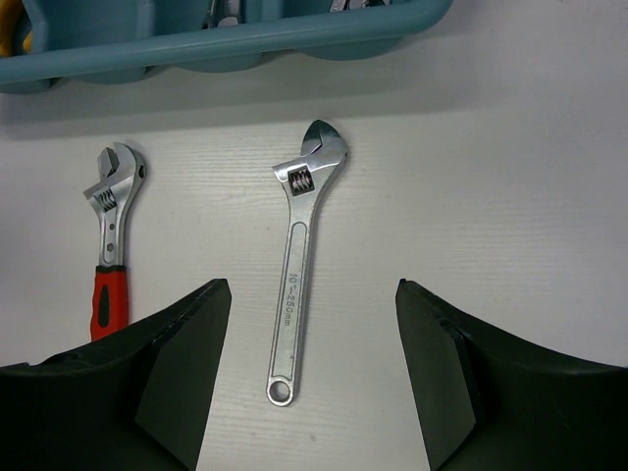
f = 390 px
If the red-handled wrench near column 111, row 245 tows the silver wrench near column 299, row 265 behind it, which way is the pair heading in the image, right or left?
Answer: left
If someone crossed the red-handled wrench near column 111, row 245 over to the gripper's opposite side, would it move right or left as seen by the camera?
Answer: right
